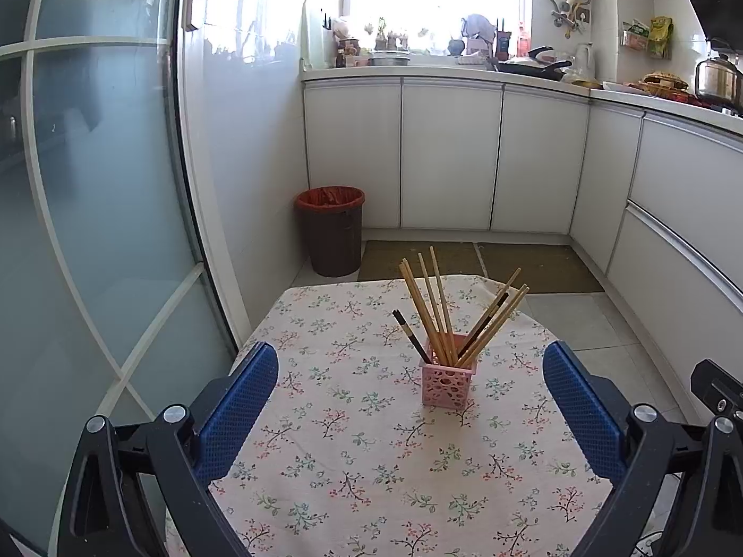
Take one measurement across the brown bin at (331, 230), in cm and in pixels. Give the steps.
Physical size: about 23.2 cm
Opposite edges: (301, 231), (361, 231)
Size in the image = 361 - 301 = 60 px
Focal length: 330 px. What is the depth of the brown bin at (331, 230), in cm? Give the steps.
Depth = focal length * physical size / size in the image = 330 * 23.2 / 60 = 127.6 cm
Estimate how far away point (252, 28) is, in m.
0.674
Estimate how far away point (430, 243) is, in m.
1.510
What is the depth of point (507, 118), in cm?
121.6
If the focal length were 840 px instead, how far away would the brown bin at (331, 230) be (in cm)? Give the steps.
Depth = focal length * physical size / size in the image = 840 * 23.2 / 60 = 324.8 cm
